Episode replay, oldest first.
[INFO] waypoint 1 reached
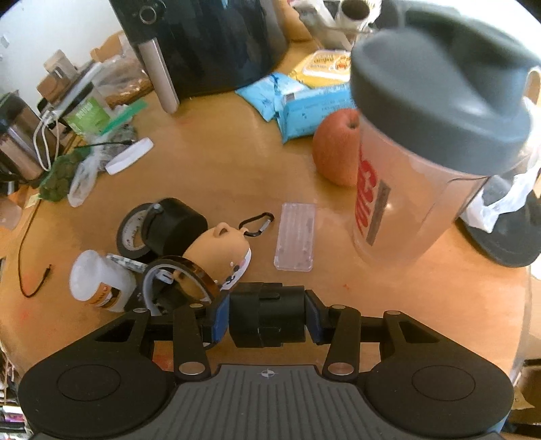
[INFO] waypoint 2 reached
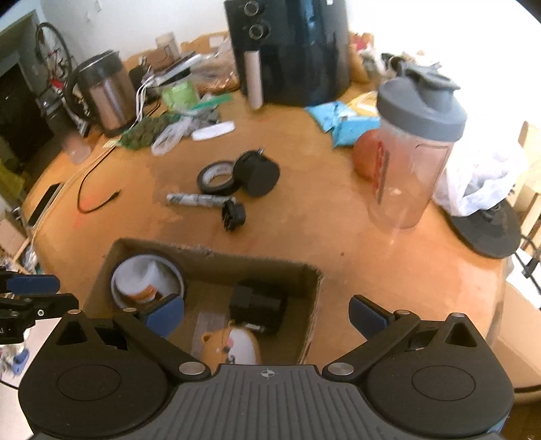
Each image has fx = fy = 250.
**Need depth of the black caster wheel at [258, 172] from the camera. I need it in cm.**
In this image, the depth of the black caster wheel at [258, 172] is roughly 33.1 cm.

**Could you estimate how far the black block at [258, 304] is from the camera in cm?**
The scene depth at the black block at [258, 304] is 22.5 cm.

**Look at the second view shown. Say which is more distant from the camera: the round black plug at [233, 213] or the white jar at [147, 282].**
Depth comparison of the round black plug at [233, 213] and the white jar at [147, 282]: the farther is the round black plug.

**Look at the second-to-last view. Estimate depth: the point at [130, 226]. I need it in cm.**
Measured from the camera, the point at [130, 226] is 28.0 cm away.

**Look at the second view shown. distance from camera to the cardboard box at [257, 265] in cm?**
The estimated depth of the cardboard box at [257, 265] from the camera is 22.8 cm.

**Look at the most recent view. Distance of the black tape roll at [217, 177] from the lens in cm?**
The black tape roll at [217, 177] sits 41.0 cm from the camera.

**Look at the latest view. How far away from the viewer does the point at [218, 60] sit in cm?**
The point at [218, 60] appears at a camera distance of 64.1 cm.

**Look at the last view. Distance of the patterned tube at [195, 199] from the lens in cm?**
Along the camera's viewing axis, the patterned tube at [195, 199] is 36.8 cm out.

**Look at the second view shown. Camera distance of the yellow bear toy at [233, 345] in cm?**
The distance between the lens and the yellow bear toy at [233, 345] is 20.3 cm.

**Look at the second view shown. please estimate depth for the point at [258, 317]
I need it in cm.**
Relative to the camera, the point at [258, 317] sits at a depth of 22.5 cm.

